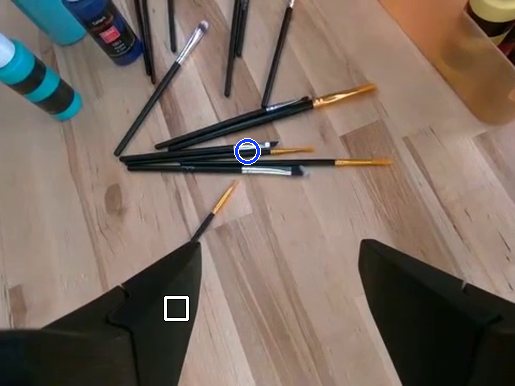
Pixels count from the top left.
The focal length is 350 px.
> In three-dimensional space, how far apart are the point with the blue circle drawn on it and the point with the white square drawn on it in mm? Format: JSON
{"estimate_mm": 220}
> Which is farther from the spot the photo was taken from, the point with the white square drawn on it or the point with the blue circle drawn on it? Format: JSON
{"estimate": "point with the blue circle drawn on it"}
